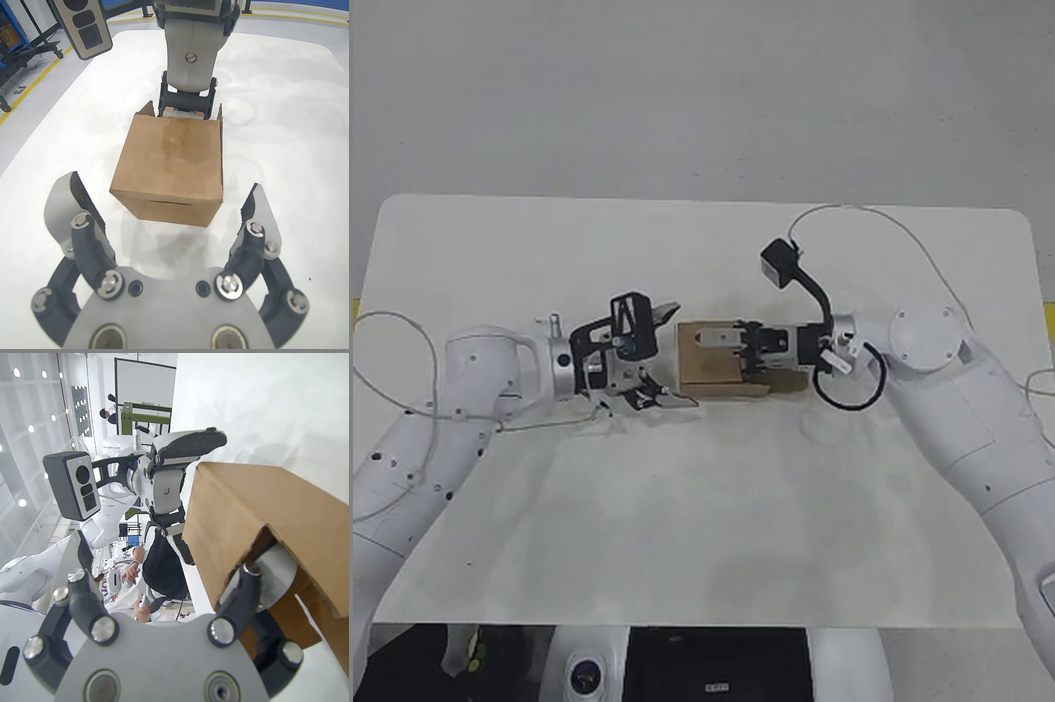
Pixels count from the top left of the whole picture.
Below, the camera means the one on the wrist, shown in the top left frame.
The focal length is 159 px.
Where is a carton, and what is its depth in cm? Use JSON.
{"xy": [171, 158], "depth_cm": 11.8}
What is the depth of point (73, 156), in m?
0.233
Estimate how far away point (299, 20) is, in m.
1.813
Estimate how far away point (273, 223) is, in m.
0.090
